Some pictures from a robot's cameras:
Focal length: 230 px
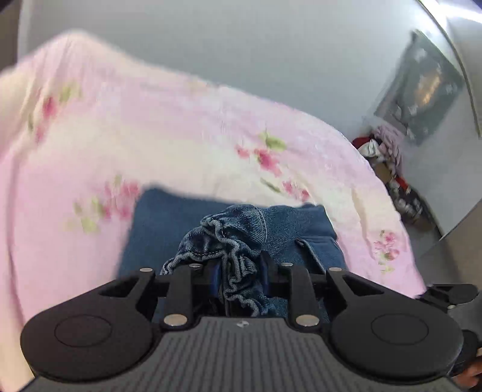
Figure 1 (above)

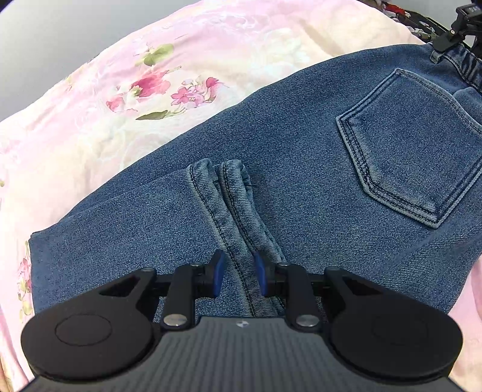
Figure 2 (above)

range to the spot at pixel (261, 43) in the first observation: 1.42m
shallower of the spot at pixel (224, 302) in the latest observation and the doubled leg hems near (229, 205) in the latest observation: the spot at pixel (224, 302) in the latest observation
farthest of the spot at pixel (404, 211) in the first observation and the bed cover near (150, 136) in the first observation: the spot at pixel (404, 211) in the first observation
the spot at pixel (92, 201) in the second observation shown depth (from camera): 0.20m
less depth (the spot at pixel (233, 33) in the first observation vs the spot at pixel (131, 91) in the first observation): the spot at pixel (131, 91) in the first observation
